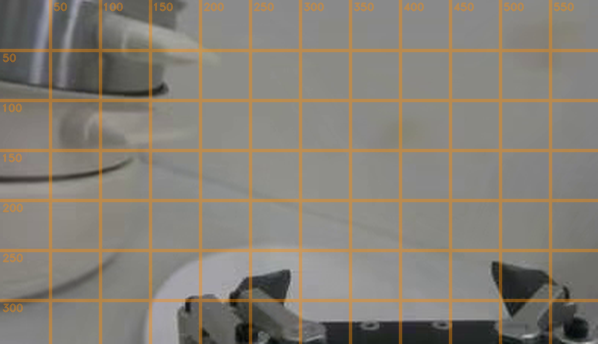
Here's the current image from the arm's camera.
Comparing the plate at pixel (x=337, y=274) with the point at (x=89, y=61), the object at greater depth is the plate at pixel (x=337, y=274).
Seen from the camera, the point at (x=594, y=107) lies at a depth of 0.636 metres.
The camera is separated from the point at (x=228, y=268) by 0.440 metres.
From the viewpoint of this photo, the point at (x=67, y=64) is 0.311 metres away.
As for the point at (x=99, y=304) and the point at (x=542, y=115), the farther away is the point at (x=542, y=115).
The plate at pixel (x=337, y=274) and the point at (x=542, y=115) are 0.378 metres apart.
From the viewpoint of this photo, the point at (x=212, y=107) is 0.700 metres away.
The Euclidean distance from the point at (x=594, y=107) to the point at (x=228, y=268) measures 0.532 metres.
